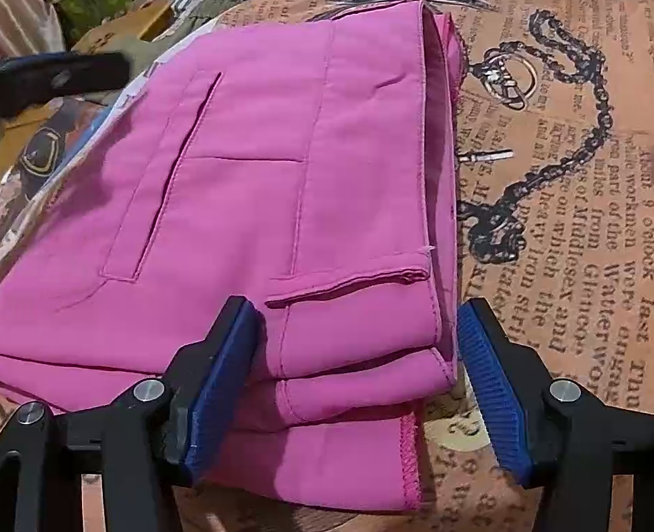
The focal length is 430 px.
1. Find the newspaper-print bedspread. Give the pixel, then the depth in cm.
(610, 174), 16.9cm
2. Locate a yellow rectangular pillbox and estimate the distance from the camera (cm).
Not in the image.
